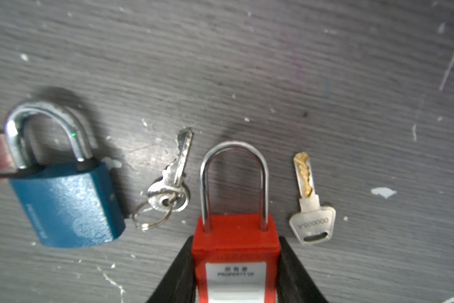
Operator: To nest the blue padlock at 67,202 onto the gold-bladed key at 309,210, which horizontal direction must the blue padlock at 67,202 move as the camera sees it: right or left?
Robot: right
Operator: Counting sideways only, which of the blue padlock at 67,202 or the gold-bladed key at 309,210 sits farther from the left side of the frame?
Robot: the gold-bladed key
